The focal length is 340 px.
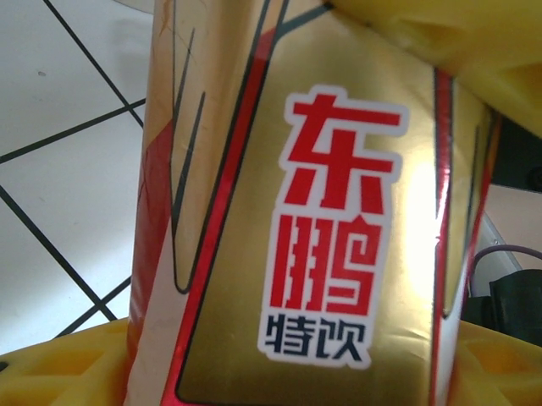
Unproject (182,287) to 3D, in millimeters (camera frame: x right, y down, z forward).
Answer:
(-16, 15, 61)

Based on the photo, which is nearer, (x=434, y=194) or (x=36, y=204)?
(x=434, y=194)

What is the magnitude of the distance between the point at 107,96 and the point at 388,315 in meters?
0.25

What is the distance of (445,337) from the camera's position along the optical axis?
0.187 ft

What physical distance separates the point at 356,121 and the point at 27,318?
20.0 centimetres

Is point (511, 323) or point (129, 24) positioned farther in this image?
point (511, 323)

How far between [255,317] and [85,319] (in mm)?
173

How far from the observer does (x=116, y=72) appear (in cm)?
25.0

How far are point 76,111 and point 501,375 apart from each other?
255 millimetres

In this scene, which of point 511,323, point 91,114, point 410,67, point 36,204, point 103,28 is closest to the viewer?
point 410,67

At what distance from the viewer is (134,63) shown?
261 millimetres

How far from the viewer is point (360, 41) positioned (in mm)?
56

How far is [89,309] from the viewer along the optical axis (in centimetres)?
19.3

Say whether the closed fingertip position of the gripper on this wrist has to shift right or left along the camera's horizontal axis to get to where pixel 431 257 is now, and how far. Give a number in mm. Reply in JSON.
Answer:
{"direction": "right", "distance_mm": 26}

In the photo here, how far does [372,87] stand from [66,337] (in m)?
0.08

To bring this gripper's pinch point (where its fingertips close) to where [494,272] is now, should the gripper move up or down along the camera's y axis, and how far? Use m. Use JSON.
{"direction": "down", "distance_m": 0.077}

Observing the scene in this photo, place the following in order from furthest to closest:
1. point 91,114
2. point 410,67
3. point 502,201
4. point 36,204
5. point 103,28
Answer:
1. point 502,201
2. point 103,28
3. point 91,114
4. point 36,204
5. point 410,67

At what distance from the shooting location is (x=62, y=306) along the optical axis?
186mm

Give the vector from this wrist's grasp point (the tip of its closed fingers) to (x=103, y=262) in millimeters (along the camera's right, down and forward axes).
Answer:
(-103, 1, 111)

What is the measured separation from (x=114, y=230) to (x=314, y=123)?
7.59 inches

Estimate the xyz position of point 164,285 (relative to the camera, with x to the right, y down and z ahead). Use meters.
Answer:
(-0.020, 0.015, 0.062)

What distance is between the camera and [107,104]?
238 mm

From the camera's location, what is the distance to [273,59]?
57 millimetres

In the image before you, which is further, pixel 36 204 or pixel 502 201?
pixel 502 201

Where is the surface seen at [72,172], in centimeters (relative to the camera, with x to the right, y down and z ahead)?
(-12.4, -2.1, 21.0)

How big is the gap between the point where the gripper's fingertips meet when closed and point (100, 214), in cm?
16.4

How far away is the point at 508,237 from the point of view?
0.61 m
